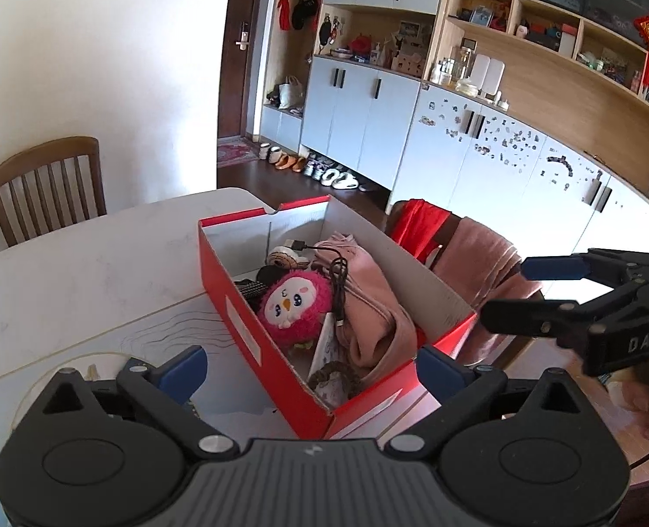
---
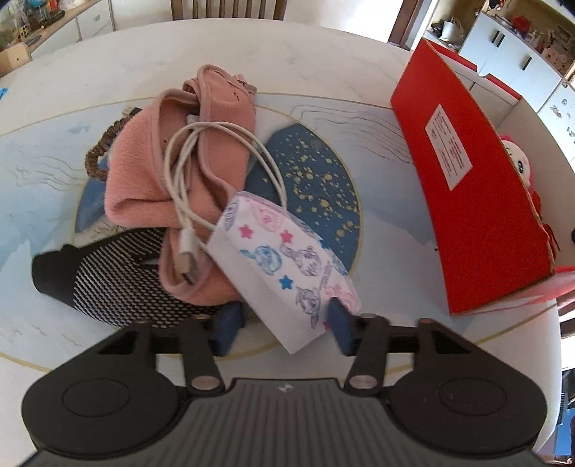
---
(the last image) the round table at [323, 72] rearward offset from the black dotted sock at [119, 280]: 167 mm.
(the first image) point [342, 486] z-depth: 47 mm.
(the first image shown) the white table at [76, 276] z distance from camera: 402 mm.
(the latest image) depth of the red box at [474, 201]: 165 mm.
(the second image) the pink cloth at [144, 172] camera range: 144 mm.
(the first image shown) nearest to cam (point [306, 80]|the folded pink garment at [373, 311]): The folded pink garment at [373, 311].
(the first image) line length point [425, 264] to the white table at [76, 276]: 731 mm.
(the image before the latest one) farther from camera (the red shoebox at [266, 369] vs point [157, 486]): The red shoebox at [266, 369].
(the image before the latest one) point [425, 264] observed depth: 768 mm.
